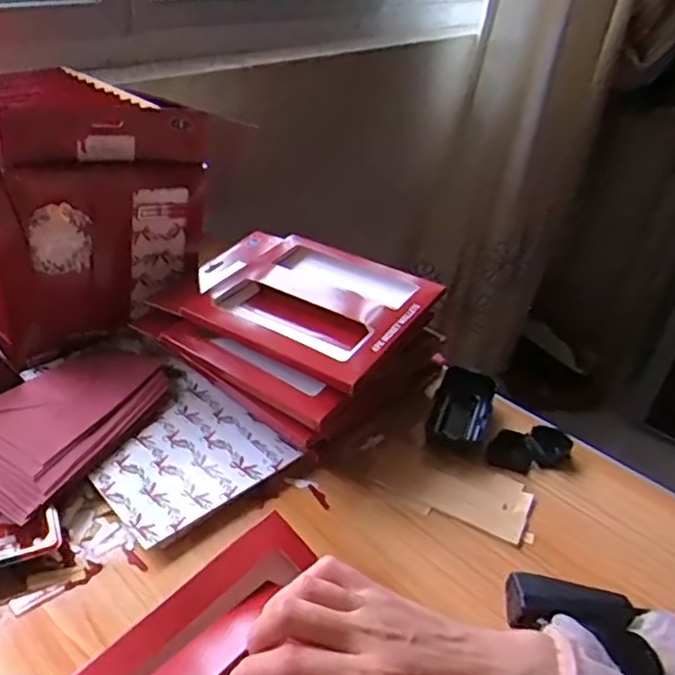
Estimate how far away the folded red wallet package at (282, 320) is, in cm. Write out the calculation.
Opposite edges: (151, 304), (443, 287)
Actual size ≈ 29.2 cm
Apparent size = √((443 - 151)² + (304 - 287)²) = 292 px
Focal length ≈ 630 px
Depth = focal length × actual size / apparent size = 630 × 29.2 / 292 = 63.0 cm
